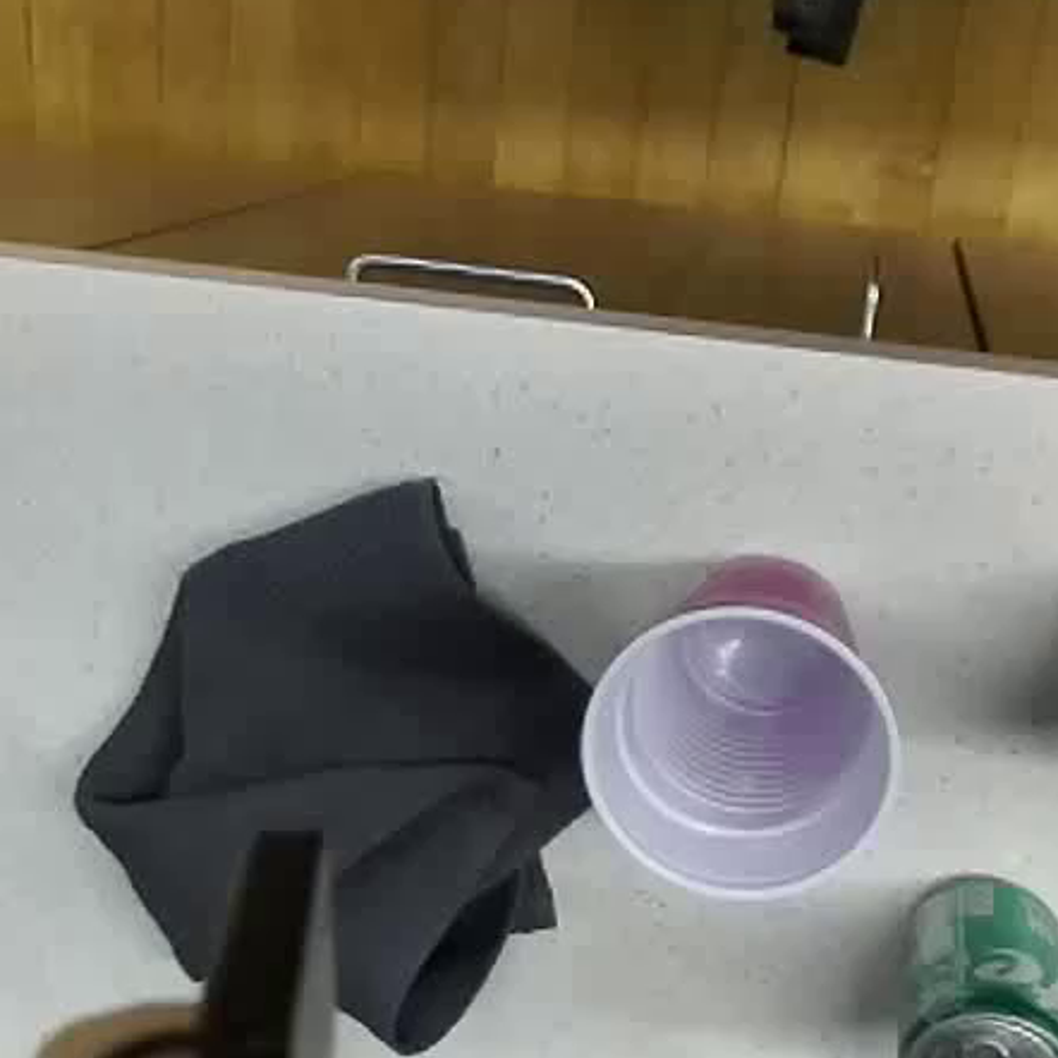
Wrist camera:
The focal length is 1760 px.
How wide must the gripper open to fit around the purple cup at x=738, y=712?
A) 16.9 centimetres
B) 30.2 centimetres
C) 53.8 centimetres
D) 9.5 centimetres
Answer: D
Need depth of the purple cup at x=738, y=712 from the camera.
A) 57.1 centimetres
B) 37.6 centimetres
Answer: A
